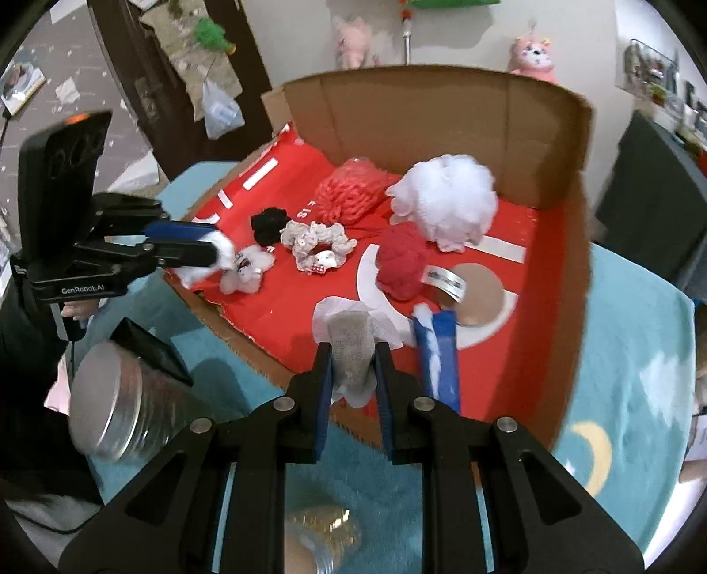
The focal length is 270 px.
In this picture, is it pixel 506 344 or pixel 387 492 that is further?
pixel 506 344

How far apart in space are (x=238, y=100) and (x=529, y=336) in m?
1.659

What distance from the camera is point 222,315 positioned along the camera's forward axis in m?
0.215

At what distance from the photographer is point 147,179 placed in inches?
36.20

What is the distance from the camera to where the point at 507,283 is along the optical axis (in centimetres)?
19.7

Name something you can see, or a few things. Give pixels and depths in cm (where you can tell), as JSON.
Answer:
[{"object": "grey-white cloth", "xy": [351, 340], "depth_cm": 12.2}, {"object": "teal tabletop", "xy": [628, 353]}]

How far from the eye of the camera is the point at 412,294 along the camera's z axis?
193 mm

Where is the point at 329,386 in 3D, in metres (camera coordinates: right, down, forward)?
(-0.008, 0.040, 0.098)

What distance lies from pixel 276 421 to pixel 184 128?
1.482 m

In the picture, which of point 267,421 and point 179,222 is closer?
point 267,421

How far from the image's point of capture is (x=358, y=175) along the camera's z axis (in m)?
0.245

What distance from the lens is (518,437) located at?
0.056 m

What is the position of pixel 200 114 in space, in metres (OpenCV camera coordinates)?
(-0.761, -0.847, 1.028)

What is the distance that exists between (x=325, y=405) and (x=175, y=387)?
0.096 m

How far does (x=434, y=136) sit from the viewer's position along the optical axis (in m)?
0.248

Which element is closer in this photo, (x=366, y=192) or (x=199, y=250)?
(x=199, y=250)

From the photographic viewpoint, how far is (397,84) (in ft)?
0.719

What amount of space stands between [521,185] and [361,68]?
205 millimetres
